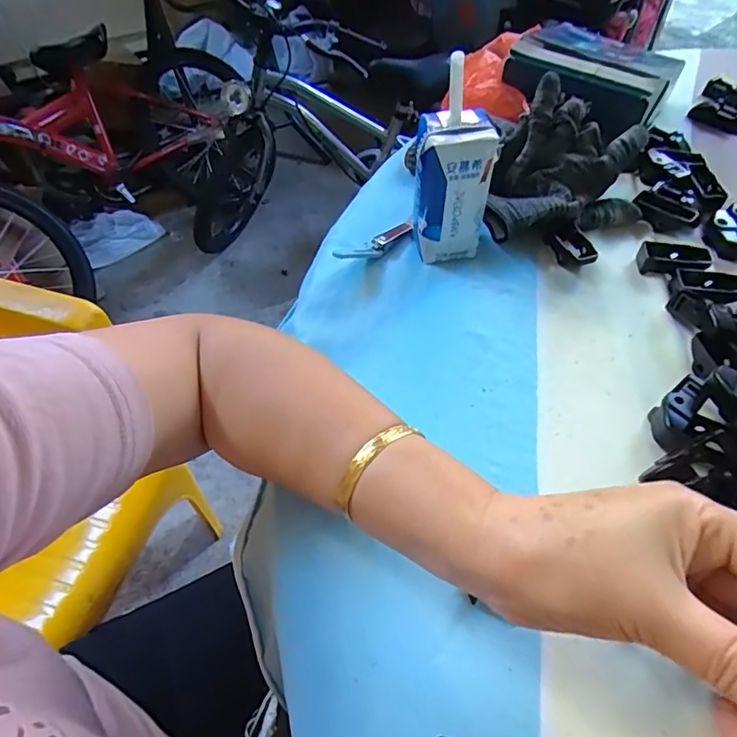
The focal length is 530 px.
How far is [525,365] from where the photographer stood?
1.168 ft

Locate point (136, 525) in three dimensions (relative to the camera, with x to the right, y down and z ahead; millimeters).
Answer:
(-325, 220, 736)

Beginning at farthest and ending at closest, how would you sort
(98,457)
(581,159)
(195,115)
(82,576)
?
(195,115)
(82,576)
(581,159)
(98,457)

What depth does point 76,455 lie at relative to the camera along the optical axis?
218 millimetres

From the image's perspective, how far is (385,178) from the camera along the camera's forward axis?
0.496 metres

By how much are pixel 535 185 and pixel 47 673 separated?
450mm

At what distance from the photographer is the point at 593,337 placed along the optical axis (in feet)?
1.215

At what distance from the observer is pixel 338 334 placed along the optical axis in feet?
1.232

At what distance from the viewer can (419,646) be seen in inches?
9.92

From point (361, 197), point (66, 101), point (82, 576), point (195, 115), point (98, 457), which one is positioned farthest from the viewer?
point (195, 115)

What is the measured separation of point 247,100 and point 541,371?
4.121 feet

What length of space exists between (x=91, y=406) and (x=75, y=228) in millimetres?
1809

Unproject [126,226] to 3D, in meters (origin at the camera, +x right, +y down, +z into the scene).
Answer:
(-0.809, -0.477, 1.762)

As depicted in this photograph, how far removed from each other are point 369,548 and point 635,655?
0.136 m

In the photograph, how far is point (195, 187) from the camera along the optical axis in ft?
6.144

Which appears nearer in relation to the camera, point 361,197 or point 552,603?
point 552,603

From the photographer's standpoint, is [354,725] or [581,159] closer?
[354,725]

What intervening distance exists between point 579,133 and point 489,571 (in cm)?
37.5

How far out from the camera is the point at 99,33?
1.570m

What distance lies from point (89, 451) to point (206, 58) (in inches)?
78.91

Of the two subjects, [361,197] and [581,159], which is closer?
[581,159]

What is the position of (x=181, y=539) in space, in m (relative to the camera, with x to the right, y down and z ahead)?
(-0.399, 0.364, 1.120)

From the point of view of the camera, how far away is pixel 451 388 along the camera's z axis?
0.346 meters
